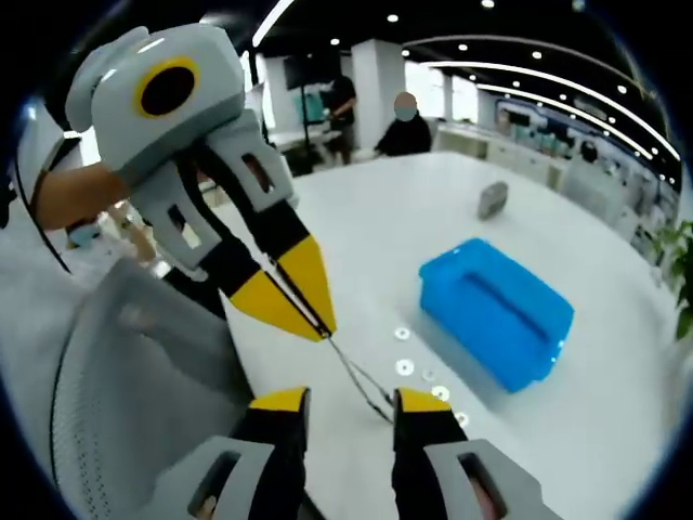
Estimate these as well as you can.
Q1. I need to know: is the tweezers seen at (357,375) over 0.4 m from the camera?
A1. no

